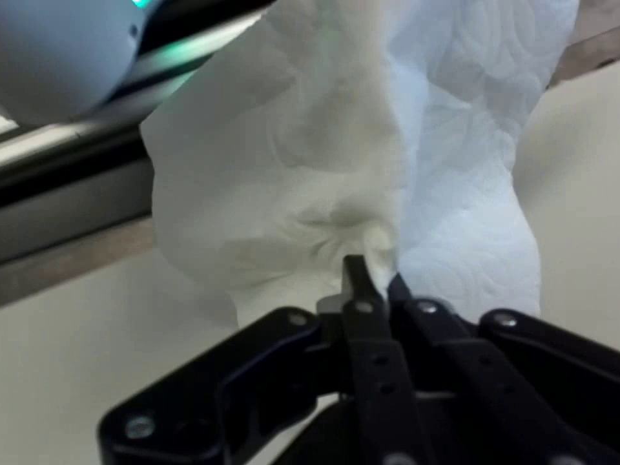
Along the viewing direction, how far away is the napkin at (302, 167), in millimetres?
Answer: about 173 mm
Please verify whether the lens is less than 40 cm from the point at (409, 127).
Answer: yes
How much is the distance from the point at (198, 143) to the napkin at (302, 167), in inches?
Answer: about 1.8 in
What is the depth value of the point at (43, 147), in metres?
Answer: about 0.329 m
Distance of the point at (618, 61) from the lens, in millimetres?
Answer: about 277 mm
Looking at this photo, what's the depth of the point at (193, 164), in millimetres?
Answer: about 189 mm
